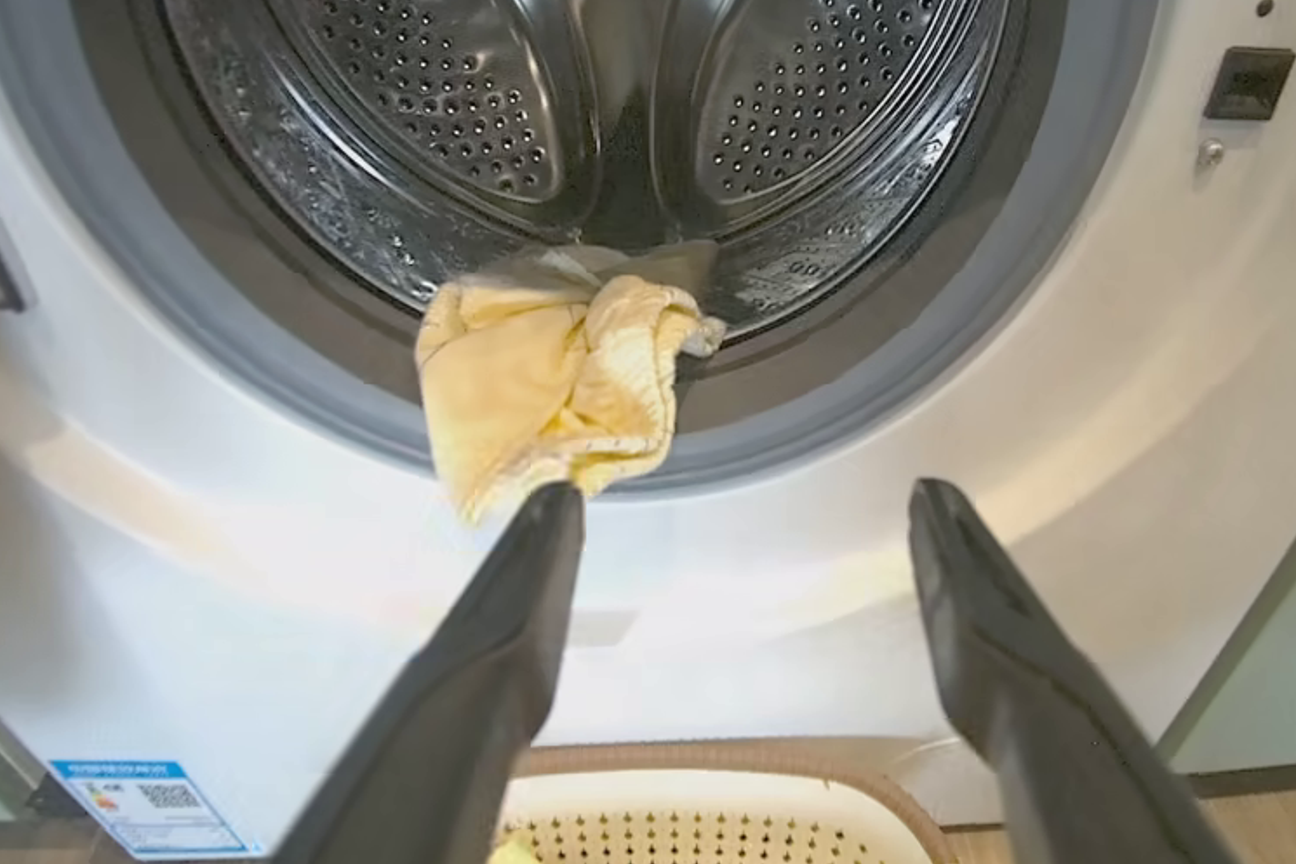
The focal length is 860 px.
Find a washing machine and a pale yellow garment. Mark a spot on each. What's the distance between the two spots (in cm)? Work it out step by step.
Washing machine: pixel (1074, 56), depth ≈ 25.0 cm
Pale yellow garment: pixel (555, 334), depth ≈ 36.0 cm
Gap in the image plane ≈ 19.2 cm
Depth gap = 36.0 - 25.0 = 11.0 cm
Straight-line distance = sqrt(gap in the image plane^2 + depth gap^2) = sqrt(19.2^2 + 11.0^2) = 22.1 cm
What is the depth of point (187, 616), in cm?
35.5
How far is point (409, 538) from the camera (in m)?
0.36
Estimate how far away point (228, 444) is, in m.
0.32
